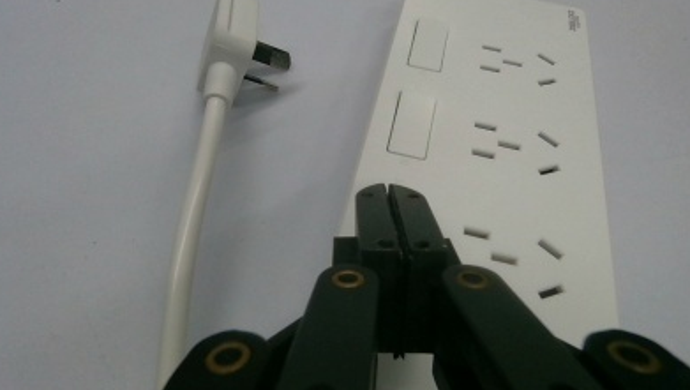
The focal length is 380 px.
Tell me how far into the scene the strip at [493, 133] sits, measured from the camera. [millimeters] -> Approximately 140 mm
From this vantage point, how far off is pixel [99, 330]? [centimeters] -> Approximately 12.4 cm
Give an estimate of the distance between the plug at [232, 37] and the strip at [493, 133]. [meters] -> Approximately 0.104 m
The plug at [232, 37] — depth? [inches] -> Approximately 5.7 in
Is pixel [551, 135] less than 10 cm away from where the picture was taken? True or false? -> False
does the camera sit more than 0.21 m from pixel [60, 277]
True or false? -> False
